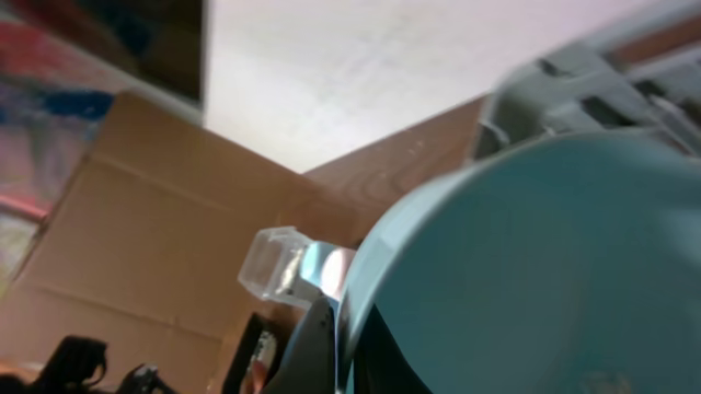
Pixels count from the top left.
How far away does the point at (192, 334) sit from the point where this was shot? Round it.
Its depth is about 111 cm.
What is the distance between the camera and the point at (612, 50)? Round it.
That's 20 cm.
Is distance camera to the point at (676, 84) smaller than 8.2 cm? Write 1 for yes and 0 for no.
0
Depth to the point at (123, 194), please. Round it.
Looks like 105 cm.
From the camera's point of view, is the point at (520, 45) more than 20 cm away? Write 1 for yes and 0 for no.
1
